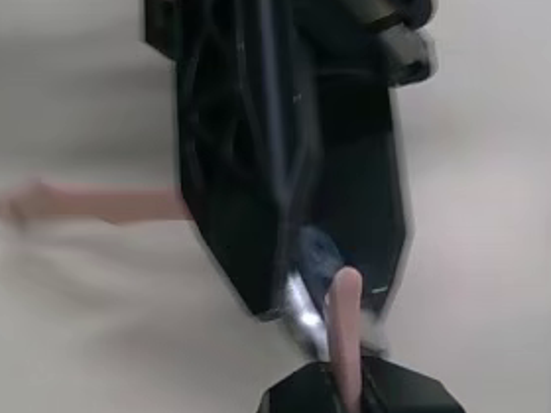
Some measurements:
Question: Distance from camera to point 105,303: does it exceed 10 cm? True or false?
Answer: true

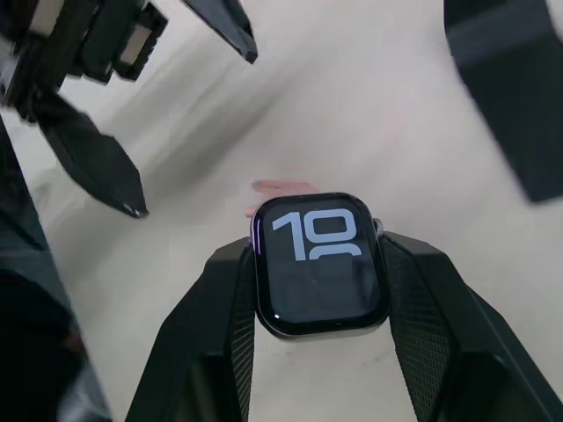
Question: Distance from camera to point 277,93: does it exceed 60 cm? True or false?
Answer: false

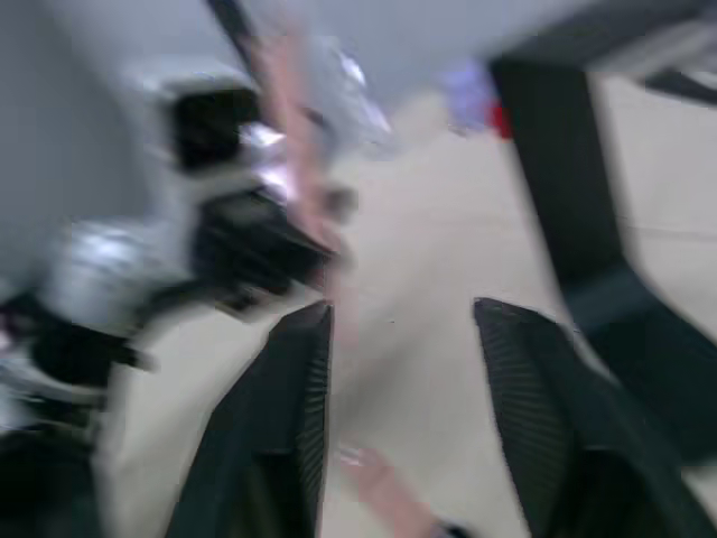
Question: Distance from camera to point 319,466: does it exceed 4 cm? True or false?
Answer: true

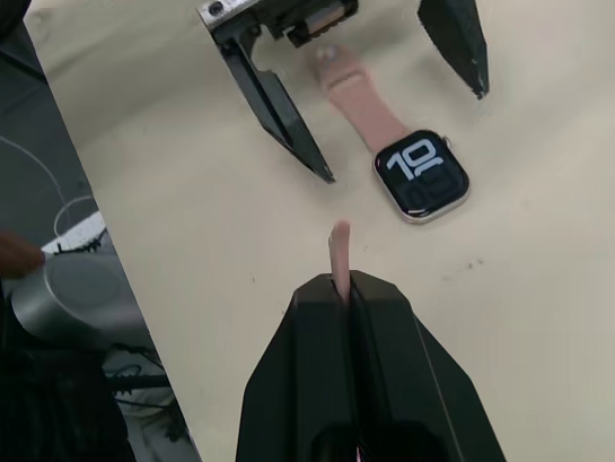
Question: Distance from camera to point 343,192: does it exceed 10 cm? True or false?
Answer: true

